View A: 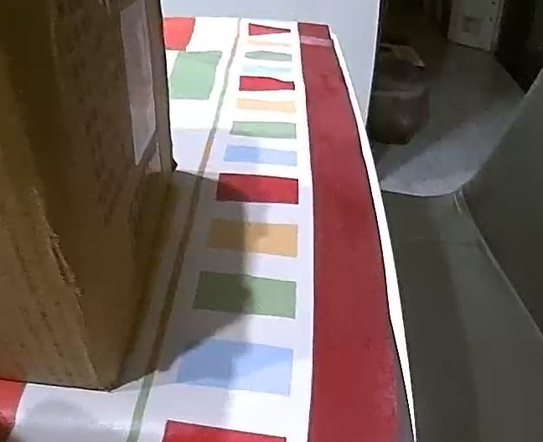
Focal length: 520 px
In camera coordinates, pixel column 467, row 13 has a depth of 299.0cm.
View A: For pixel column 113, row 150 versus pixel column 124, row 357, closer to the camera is pixel column 113, row 150.
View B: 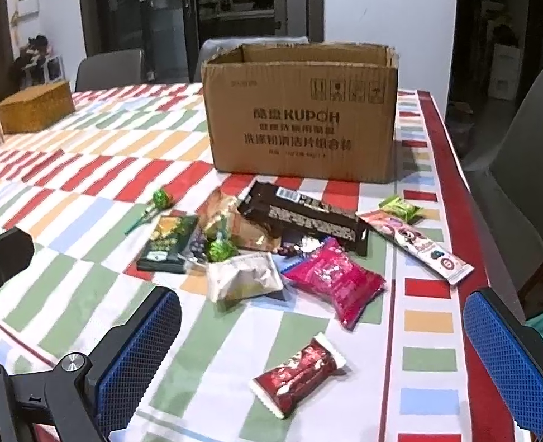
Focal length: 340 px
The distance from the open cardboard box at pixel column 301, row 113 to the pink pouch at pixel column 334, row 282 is 20.8cm.
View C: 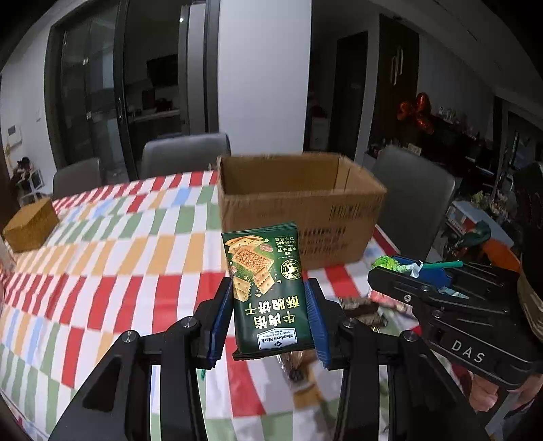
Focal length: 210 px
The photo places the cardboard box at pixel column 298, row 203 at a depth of 24.3cm.
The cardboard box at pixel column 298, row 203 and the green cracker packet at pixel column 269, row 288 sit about 14.9cm from each other.
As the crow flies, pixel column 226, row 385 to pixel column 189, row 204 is 42.5cm.
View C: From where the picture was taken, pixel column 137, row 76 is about 225.4cm away.
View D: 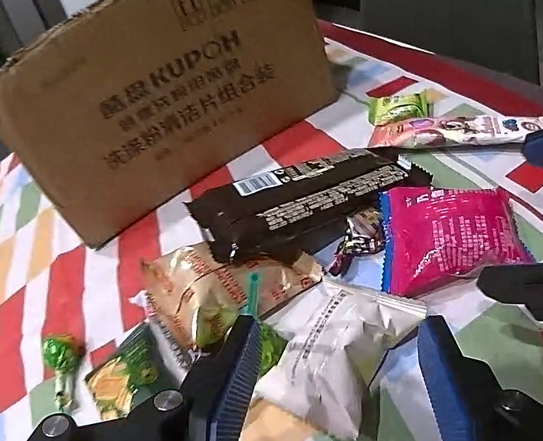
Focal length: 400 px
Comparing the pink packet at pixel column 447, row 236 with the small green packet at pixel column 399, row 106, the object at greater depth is the small green packet.
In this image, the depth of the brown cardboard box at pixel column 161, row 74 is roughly 24.1cm.
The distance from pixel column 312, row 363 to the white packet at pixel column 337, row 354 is 1.1cm.
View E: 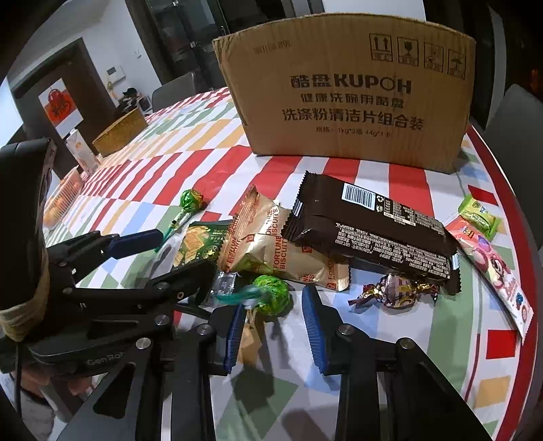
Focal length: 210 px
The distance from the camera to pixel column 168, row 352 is 6.4cm.
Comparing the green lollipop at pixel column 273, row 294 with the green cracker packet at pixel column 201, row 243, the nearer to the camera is the green lollipop.
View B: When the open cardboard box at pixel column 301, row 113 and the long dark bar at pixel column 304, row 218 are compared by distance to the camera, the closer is the long dark bar.
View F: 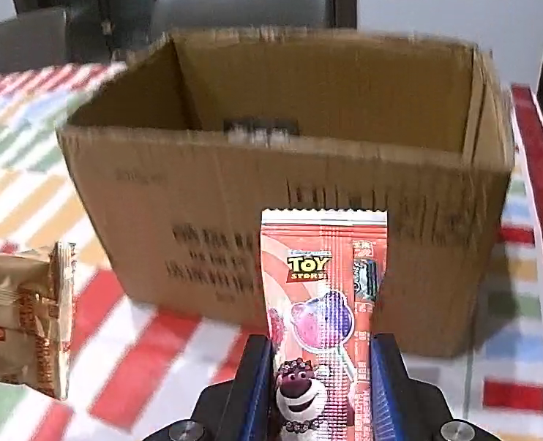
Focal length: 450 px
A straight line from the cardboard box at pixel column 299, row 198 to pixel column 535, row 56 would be 132.0cm long.
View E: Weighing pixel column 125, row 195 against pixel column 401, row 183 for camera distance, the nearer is pixel column 401, row 183.
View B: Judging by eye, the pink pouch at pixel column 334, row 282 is 26.1cm from the camera.
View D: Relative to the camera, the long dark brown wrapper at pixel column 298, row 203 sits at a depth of 19.6cm.
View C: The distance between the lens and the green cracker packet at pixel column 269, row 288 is 11.4cm.
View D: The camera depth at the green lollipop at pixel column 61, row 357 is 20.5cm.
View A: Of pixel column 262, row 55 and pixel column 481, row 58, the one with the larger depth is pixel column 481, row 58.
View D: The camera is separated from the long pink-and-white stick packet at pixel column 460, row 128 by 21.9cm.
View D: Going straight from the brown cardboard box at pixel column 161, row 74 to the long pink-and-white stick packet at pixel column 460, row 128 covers 19.2cm.
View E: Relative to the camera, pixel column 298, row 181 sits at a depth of 19.8cm.
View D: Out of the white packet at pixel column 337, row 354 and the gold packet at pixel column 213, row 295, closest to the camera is the white packet.
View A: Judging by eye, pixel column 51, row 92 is 10.5cm from the camera.
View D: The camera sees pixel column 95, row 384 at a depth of 19.1cm.
